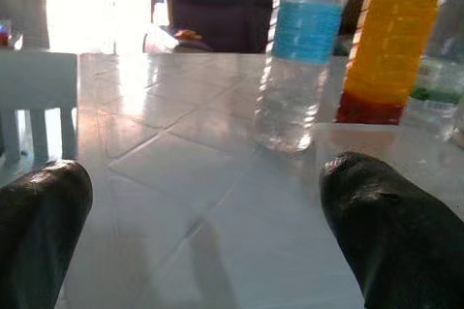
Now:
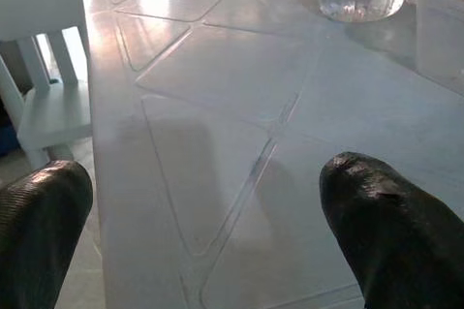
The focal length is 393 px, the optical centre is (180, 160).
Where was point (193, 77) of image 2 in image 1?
[152, 170]
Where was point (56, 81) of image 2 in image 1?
[25, 154]
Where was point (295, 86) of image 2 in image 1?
[224, 188]
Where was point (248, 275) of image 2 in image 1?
[166, 300]
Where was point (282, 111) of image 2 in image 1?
[211, 203]
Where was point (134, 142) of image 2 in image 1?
[102, 207]
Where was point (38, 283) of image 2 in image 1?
on the gripper
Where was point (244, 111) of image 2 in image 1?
[185, 199]
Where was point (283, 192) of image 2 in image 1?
[200, 254]
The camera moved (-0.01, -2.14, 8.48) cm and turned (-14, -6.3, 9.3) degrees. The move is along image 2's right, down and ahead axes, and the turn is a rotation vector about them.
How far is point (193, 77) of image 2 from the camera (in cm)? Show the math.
In image 1: (152, 170)
Lens distortion: small
Without the rotation = (152, 170) rotated by (14, 6.3, -9.3) degrees = (189, 74)
Parallax in x = 189 - 193 = -4 px, too small to triangulate
Depth by eye ≈ 26.6 cm
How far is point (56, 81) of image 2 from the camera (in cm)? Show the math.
In image 1: (25, 154)
Lens distortion: small
Without the rotation = (25, 154) rotated by (14, 6.3, -9.3) degrees = (63, 80)
Parallax in x = 63 - 56 = 7 px, too small to triangulate
Depth by eye ≈ 115.5 cm
